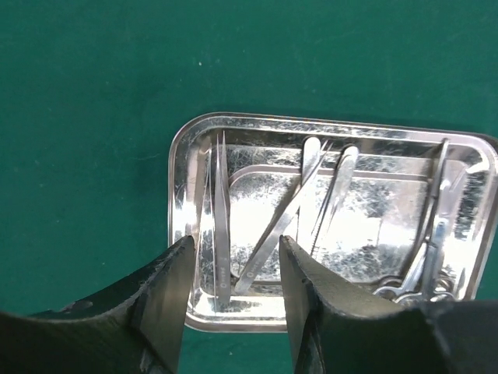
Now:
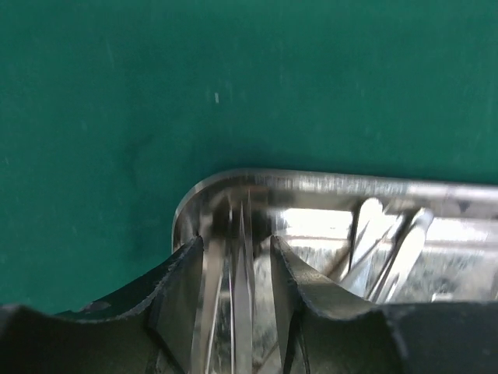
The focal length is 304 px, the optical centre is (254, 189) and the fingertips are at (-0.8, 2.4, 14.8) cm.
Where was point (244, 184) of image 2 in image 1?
[220, 126]
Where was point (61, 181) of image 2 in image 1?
[89, 125]
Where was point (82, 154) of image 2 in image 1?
[105, 104]
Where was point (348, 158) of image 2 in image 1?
[294, 107]
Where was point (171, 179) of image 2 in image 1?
[168, 121]
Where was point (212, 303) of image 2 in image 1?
[198, 225]
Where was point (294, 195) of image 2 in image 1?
[256, 134]
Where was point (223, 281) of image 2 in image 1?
[206, 204]
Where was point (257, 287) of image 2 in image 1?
[232, 210]
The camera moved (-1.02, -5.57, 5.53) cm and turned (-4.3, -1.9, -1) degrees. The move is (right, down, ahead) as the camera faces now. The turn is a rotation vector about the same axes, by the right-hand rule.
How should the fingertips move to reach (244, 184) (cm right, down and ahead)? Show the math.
In image 1: (220, 126)
Lens distortion: small
With the camera's turn undone = (220, 126) rotated by (4.3, 1.9, 1) degrees = (231, 102)
Shift in y = 102 - 184 = -82 px
Pixels from centre = 102 - 189 = -87 px
Depth = (focal length × move down - pixels from centre × move ahead) / shift = (304 × (-5.57) - (-87) × 5.53) / (-82) = (-1693.28 - (-481.11)) / (-82) = -1212.17 / (-82) = 14.8 cm
Right of the camera = (x - centre x) × depth / focal length = (244 - 254) × 14.8 / 304 = -0.5 cm
Down from the camera = (y - centre y) × depth / focal length = (184 - 189) × 14.8 / 304 = -0.2 cm
From the fingertips = (right, down, depth) - fingertips = (-0.5, -0.2, 14.8) - (-0.8, 2.4, 14.8) = (0.3, -2.6, 0.0) cm
If I closed now, would that point be between the fingertips? no
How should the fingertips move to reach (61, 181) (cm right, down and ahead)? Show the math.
In image 1: (89, 125)
Lens distortion: small
With the camera's turn undone = (89, 125) rotated by (4.3, 1.9, 1) degrees = (100, 99)
Shift in y = 99 - 181 = -82 px
Pixels from centre = 99 - 189 = -90 px
Depth = (focal length × move down - pixels from centre × move ahead) / shift = (304 × (-5.57) - (-90) × 5.53) / (-82) = (-1693.28 - (-497.7)) / (-82) = -1195.58 / (-82) = 14.6 cm
Right of the camera = (x - centre x) × depth / focal length = (61 - 254) × 14.6 / 304 = -9.3 cm
Down from the camera = (y - centre y) × depth / focal length = (181 - 189) × 14.6 / 304 = -0.4 cm
From the fingertips = (right, down, depth) - fingertips = (-9.3, -0.4, 14.6) - (-0.8, 2.4, 14.8) = (-8.5, -2.8, -0.2) cm
If I closed now, would that point be between the fingertips? no
